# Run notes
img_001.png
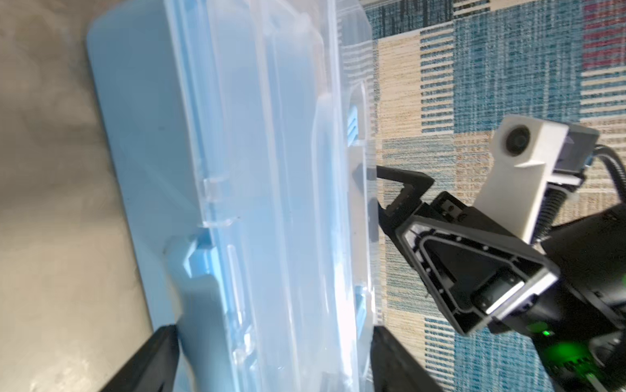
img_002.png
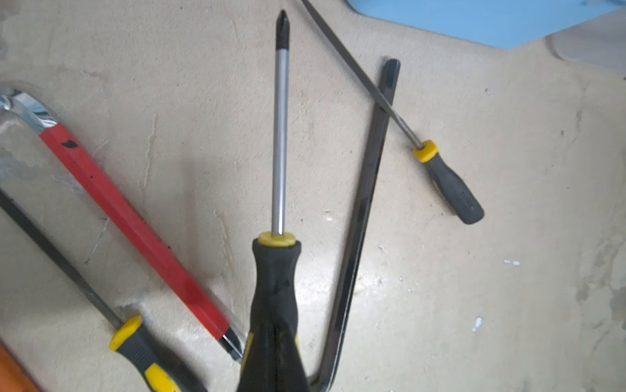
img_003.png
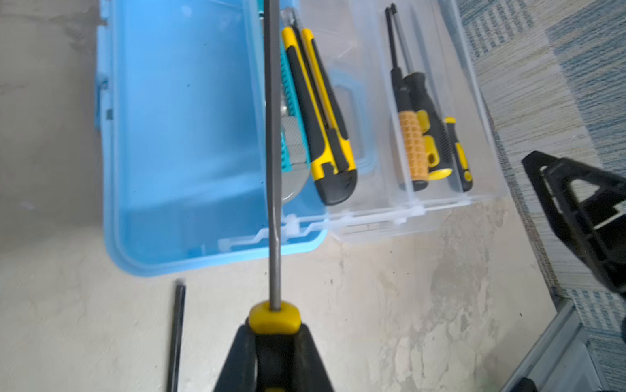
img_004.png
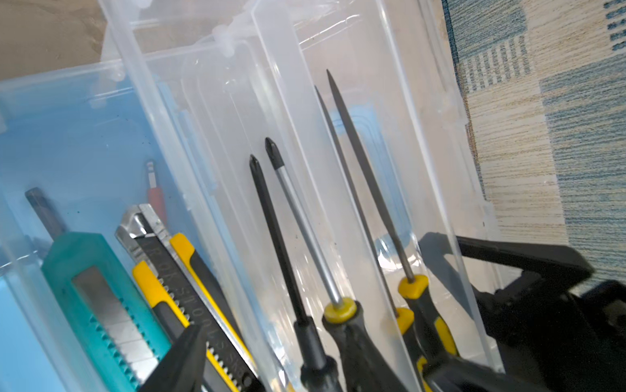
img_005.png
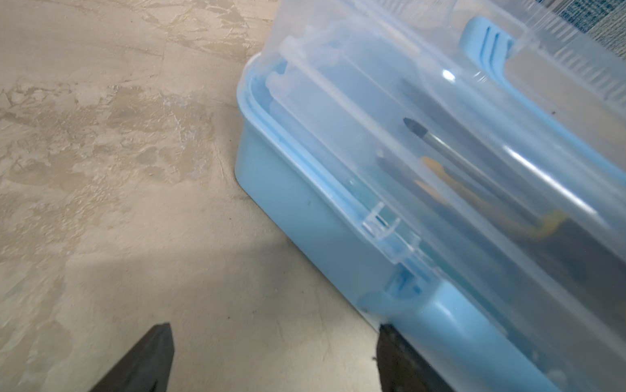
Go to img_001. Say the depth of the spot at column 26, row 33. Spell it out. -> four inches
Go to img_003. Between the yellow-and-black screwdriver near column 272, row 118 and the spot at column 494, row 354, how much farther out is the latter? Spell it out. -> fourteen inches
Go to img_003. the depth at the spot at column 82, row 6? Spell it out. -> eight inches
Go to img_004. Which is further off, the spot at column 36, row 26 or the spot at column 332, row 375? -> the spot at column 36, row 26
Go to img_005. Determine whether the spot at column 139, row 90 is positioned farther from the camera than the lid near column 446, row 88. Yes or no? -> yes
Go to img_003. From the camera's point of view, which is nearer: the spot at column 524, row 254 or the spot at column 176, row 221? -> the spot at column 176, row 221
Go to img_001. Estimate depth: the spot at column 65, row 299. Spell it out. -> five inches
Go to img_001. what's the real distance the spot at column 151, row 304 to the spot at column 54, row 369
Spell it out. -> two inches
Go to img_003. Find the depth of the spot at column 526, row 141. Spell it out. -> twenty-two inches
